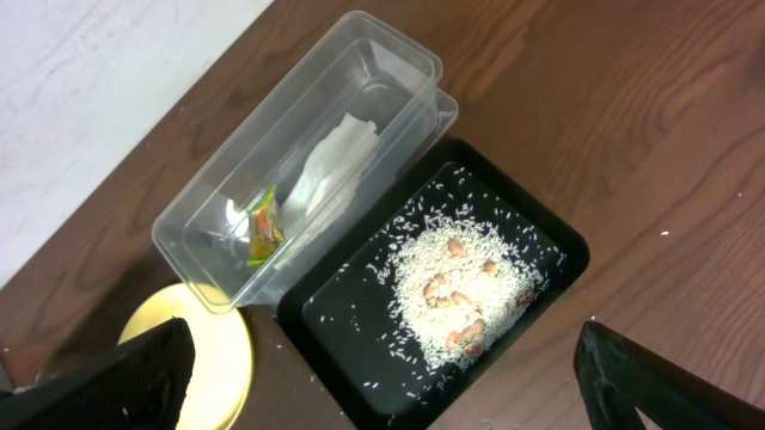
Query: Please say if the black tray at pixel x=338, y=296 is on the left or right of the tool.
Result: The black tray at pixel x=338, y=296? left.
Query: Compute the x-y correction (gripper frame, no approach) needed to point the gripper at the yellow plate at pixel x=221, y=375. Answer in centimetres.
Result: It's 17.9 centimetres left and 27.7 centimetres down.
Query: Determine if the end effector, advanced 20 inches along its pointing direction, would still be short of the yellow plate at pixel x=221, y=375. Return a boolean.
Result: False
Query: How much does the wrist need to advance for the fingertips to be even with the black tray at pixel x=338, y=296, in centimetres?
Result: 27.9 centimetres.
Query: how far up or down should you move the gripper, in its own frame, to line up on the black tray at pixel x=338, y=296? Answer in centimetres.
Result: It's 19.1 centimetres down in the gripper's frame.
